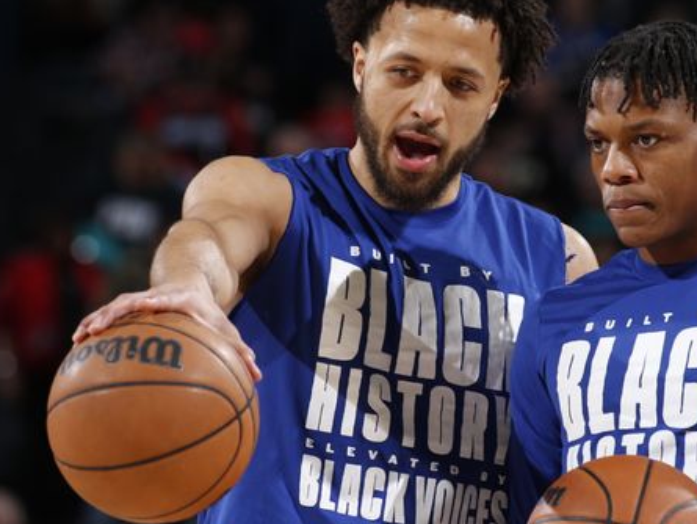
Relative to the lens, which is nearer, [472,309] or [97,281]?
[472,309]

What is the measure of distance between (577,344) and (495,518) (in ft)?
3.10

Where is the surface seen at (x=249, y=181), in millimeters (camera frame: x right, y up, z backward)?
(-208, 170, -7653)

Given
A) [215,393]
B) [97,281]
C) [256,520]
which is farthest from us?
[97,281]

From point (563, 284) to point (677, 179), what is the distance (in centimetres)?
118

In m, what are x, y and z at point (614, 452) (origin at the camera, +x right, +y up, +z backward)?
(0.49, -0.35, -6.64)

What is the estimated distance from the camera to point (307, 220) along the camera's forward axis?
25.5 ft

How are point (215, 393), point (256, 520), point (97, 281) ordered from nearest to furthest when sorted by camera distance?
point (215, 393) < point (256, 520) < point (97, 281)

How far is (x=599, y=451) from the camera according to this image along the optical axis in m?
6.70

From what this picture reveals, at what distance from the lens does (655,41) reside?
6886mm

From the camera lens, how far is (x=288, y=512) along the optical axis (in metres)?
7.57

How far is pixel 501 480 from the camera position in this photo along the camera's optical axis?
782 centimetres

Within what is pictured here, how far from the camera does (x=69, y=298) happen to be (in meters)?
19.4

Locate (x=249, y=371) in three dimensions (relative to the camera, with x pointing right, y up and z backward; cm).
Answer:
(-17, -19, -636)

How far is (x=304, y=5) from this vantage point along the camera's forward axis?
25026mm

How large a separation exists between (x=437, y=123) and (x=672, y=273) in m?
0.89

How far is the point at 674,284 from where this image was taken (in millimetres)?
6873

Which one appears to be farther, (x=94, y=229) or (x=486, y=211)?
(x=94, y=229)

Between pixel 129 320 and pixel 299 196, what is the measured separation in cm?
174

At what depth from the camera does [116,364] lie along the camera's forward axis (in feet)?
19.8

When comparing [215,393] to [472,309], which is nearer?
[215,393]

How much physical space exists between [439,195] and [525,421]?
0.91 m

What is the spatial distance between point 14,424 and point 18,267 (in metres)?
1.04
